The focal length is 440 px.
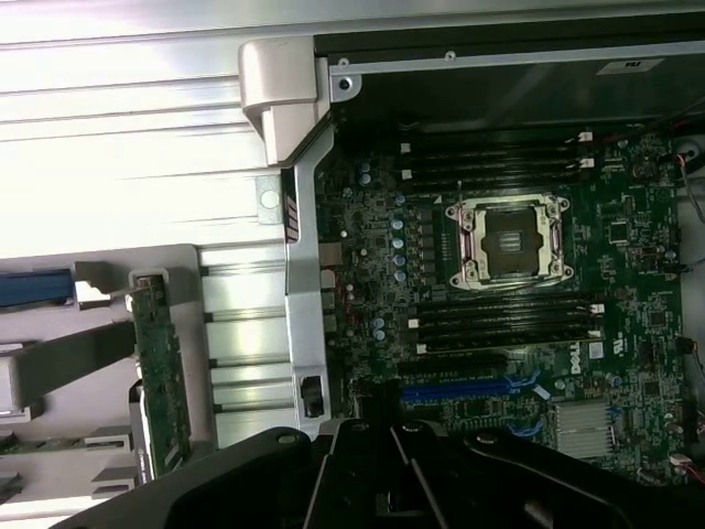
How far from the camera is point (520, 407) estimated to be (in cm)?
35.8

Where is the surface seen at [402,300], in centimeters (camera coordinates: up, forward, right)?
(-2.5, 35.4, 4.2)

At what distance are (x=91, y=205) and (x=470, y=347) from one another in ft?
1.116

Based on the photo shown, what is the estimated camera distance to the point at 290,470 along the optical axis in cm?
9.7

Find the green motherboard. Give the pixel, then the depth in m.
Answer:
(617, 255), 0.356 m

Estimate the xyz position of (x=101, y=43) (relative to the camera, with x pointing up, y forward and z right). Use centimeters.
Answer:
(19.1, 36.2, -21.0)

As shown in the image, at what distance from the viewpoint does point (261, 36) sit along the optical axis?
0.359m

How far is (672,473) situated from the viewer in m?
0.363

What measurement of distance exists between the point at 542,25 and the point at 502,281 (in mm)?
197

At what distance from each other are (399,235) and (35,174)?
314 mm

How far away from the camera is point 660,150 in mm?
354

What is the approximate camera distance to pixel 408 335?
1.156 ft

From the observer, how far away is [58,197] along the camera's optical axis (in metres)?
0.367

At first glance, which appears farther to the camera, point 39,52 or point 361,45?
point 39,52

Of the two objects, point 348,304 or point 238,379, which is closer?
point 348,304

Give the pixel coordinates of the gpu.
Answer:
[160,374]

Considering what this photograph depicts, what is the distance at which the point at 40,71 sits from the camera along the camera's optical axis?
1.191 feet

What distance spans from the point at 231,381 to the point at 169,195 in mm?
168
